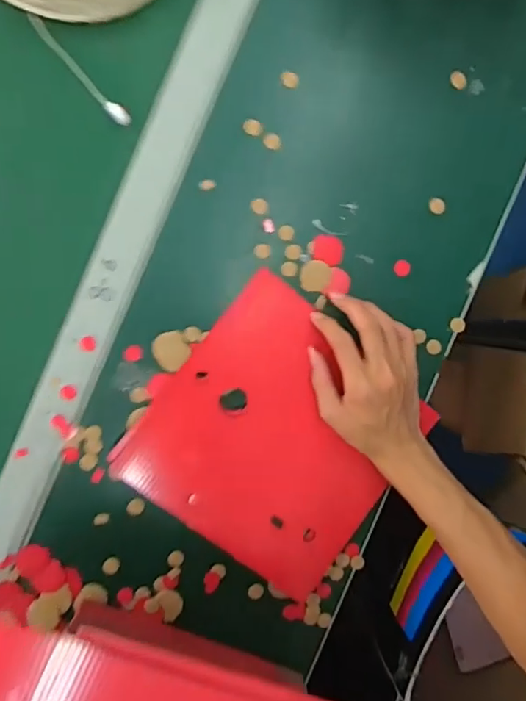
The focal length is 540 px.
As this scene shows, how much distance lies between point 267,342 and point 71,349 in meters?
0.18

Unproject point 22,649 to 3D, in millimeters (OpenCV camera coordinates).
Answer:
(-181, 225, 407)

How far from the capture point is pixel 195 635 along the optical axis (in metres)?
0.51

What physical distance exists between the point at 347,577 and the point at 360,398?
0.623 feet

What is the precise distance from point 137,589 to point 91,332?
24.2 centimetres

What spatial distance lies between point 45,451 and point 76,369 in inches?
3.13

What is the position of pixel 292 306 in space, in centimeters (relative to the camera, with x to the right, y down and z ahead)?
(2.7, -4.0, 49.8)

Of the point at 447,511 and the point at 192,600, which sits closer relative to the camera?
the point at 447,511

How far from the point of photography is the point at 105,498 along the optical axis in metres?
0.49

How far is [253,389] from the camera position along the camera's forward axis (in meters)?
0.50

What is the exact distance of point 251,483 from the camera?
49.9 centimetres

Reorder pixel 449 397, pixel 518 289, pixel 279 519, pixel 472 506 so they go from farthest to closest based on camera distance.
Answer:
pixel 449 397
pixel 518 289
pixel 279 519
pixel 472 506

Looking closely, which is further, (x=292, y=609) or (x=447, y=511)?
(x=292, y=609)

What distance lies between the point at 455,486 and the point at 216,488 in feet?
0.69

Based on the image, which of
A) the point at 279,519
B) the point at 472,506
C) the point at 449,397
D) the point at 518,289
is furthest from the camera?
the point at 449,397

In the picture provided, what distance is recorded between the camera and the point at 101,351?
48.8 cm

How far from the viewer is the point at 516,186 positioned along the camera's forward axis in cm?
52.5

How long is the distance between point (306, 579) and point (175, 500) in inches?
5.70

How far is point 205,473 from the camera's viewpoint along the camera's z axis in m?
0.50

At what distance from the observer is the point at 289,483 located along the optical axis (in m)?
0.50

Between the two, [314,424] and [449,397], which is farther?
[449,397]

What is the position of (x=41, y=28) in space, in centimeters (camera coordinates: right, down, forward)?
(-19.6, -28.5, 47.6)

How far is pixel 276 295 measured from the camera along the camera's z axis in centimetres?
49.6
